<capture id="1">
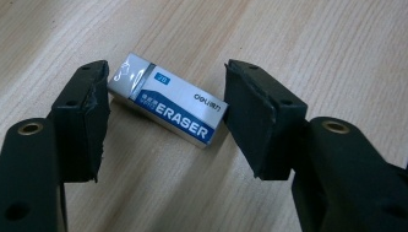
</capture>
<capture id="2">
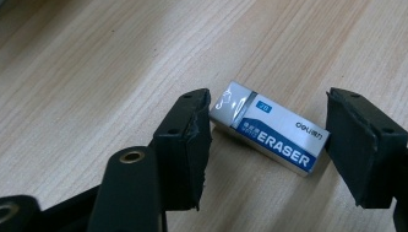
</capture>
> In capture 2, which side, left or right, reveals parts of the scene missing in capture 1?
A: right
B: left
B
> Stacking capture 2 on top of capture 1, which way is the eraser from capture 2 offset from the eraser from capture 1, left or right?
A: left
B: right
B
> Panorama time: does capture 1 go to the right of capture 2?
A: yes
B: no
A
